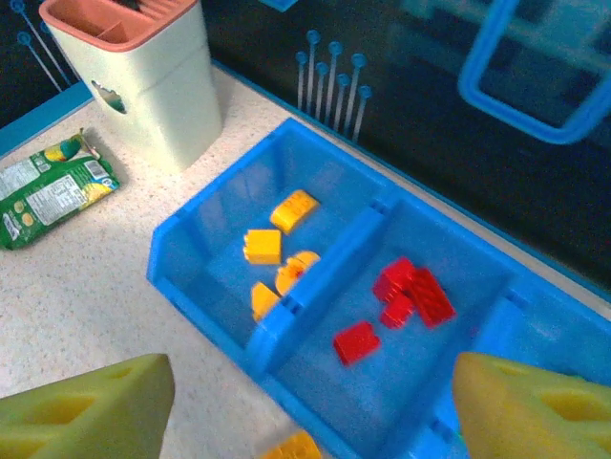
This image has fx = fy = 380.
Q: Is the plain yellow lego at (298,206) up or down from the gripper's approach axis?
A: Down.
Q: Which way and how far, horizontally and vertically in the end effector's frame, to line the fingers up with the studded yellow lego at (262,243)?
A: Left by 5.6 centimeters and down by 13.6 centimeters.
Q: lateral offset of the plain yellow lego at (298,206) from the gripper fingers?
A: Left by 1.4 centimeters.
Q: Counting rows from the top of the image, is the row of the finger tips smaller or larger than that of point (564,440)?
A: Smaller.
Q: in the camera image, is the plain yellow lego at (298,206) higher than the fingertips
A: Yes.
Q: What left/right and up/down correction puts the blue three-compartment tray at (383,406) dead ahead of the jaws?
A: Right by 7.8 centimeters and down by 26.3 centimeters.
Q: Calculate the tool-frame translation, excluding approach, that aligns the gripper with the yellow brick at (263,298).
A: Left by 5.0 centimeters and down by 17.5 centimeters.
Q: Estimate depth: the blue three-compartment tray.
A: 39.0 centimeters.
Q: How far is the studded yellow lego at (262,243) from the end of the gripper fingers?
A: 35.8 centimeters.
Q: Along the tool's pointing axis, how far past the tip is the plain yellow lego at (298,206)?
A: 38.4 centimeters.
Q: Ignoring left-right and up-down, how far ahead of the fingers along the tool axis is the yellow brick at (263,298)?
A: 27.0 centimeters.
